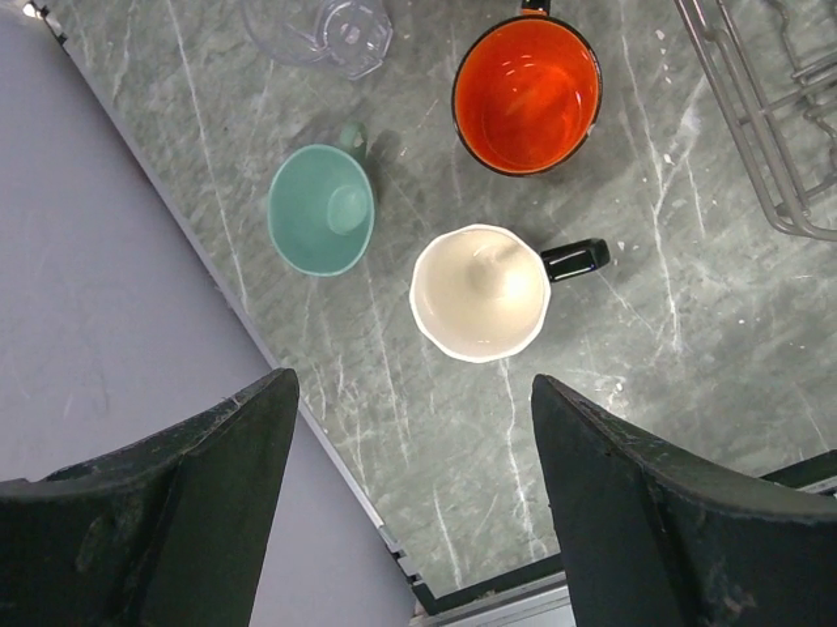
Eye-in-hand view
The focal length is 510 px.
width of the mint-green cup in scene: 84 mm
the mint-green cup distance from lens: 422 mm
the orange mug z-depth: 367 mm
